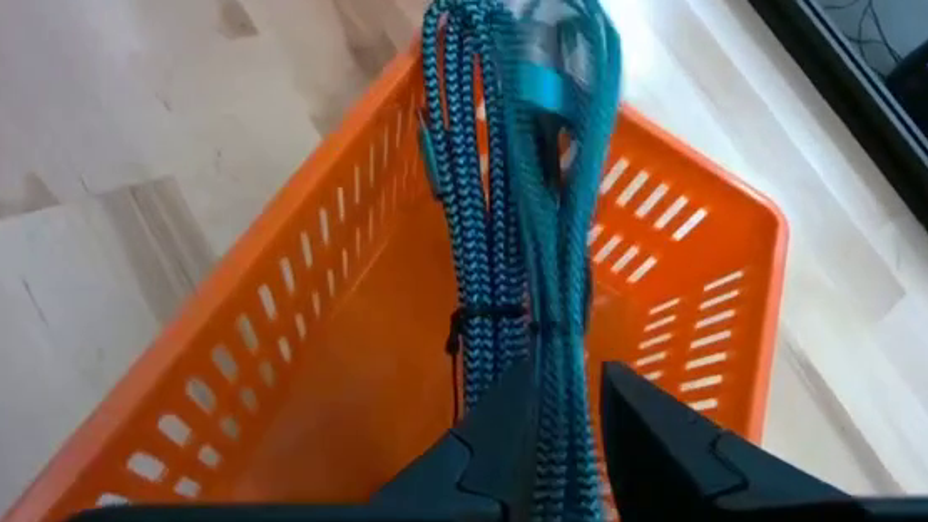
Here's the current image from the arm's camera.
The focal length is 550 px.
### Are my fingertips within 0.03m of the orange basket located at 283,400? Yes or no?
No.

